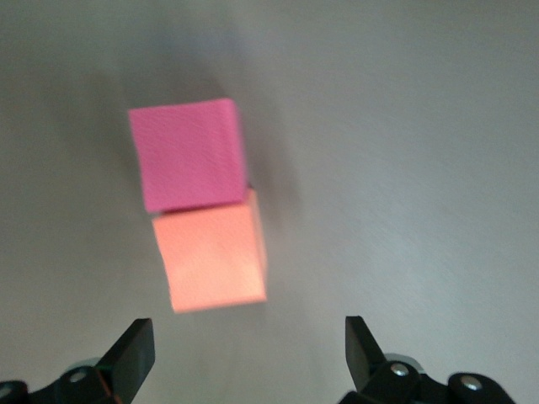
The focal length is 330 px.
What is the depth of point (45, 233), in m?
0.273
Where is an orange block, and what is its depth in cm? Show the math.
Position in the image: (215, 257)
Edge pixels: (204, 209), (221, 307)
Span in pixels = √((221 - 204)² + (307 - 209)²) = 99 px
Real span ≈ 6.1 cm
Distance from the camera = focal length × real span / span in pixels = 330 × 6.1 / 99 = 20.3 cm
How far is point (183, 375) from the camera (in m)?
0.286
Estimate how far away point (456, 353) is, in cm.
26.5
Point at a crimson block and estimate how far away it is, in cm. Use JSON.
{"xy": [189, 156], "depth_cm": 19.1}
